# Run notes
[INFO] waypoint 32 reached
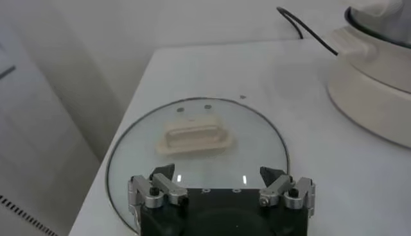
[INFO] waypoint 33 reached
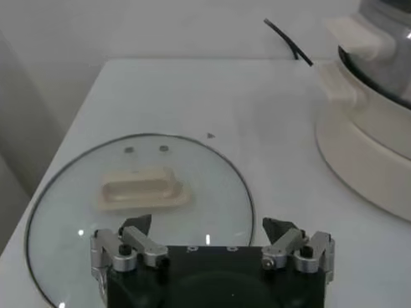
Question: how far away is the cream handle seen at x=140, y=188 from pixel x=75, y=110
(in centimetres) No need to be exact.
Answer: 51 cm

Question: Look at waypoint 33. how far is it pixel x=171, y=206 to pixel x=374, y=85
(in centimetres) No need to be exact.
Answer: 28 cm

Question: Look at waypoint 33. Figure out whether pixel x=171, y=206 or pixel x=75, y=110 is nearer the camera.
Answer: Pixel x=171, y=206

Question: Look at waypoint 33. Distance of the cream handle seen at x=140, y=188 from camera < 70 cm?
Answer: Yes

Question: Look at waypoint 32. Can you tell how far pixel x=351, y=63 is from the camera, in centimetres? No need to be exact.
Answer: 34 cm

